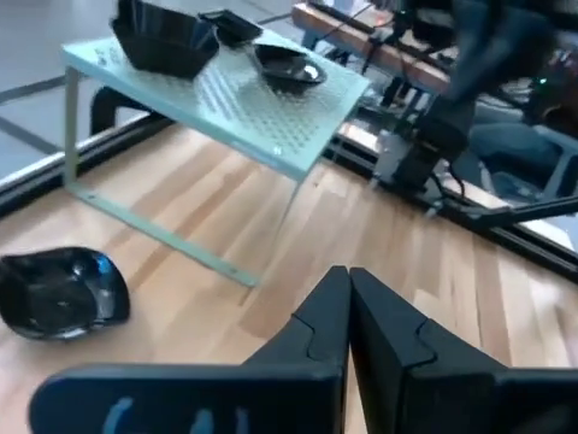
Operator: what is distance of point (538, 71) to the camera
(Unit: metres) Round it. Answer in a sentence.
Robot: Measured from the camera, point (538, 71) is 0.27 metres away.
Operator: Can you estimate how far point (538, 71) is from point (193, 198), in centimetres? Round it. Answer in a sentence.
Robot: distance from point (193, 198) to point (538, 71) is roughly 37 centimetres
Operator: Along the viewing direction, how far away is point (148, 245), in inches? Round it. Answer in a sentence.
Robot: From where the picture was taken, point (148, 245) is about 16 inches away.
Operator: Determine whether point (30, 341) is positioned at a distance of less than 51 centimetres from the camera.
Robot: yes
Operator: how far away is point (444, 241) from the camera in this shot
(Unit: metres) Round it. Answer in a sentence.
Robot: The z-distance from the camera to point (444, 241) is 0.58 metres.
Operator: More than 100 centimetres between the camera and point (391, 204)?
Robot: no
